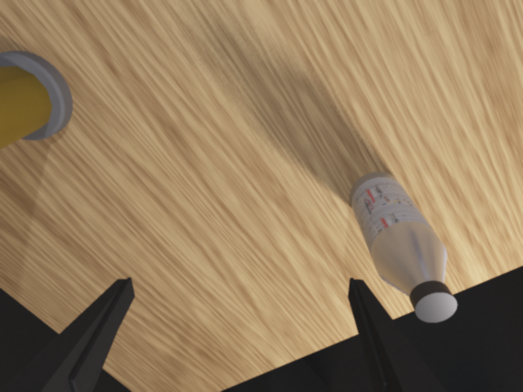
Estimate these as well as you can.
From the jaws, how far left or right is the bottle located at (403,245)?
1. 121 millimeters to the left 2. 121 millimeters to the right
2
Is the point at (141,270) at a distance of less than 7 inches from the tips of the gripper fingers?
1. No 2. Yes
1
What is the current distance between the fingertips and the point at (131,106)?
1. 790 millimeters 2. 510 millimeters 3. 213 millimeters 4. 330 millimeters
4
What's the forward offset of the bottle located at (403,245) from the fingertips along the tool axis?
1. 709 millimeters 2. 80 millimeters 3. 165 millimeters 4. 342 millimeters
3
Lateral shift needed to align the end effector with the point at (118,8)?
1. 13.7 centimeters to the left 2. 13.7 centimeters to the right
1
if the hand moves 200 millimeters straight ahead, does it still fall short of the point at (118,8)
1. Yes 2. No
1
